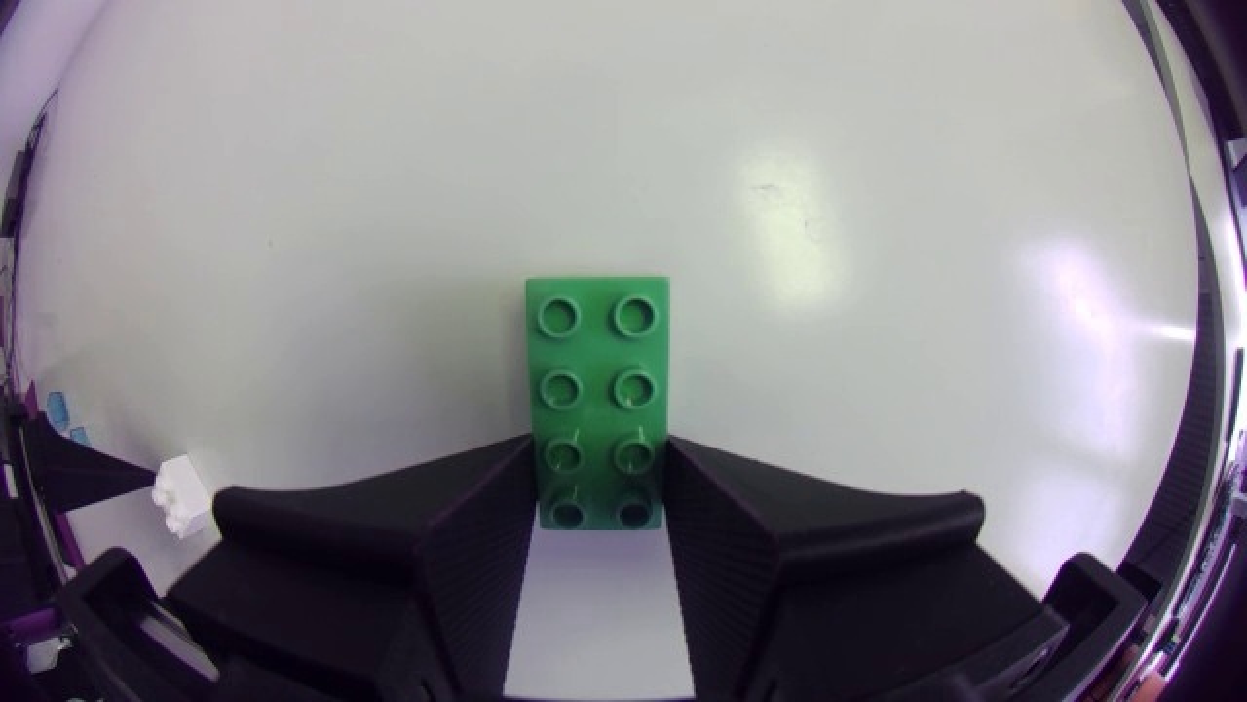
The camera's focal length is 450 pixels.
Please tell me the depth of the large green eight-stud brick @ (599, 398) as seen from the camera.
Depth: 10.6 centimetres.
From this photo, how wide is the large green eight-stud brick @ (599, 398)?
Probably around 3.3 centimetres.
